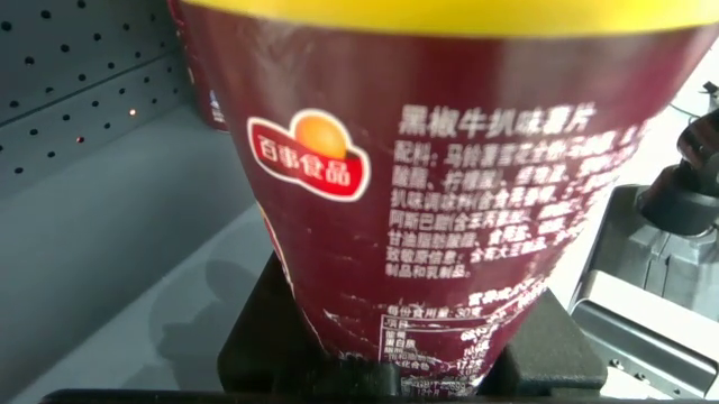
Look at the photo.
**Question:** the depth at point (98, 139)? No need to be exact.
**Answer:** About 0.31 meters from the camera.

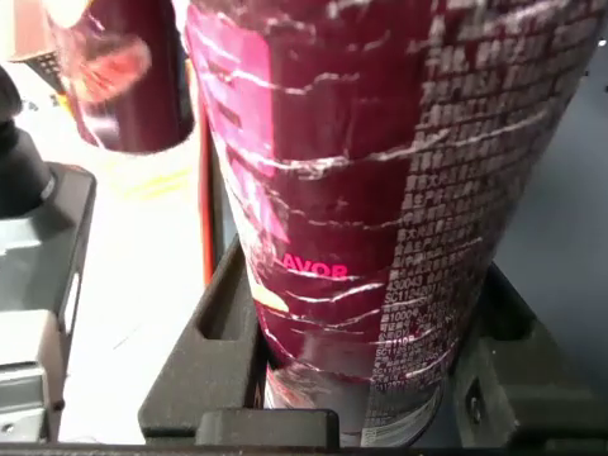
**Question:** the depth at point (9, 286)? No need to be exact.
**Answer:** About 0.40 meters from the camera.

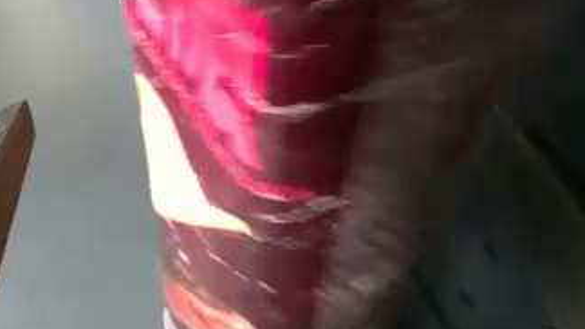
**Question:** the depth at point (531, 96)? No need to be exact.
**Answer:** About 0.13 meters from the camera.

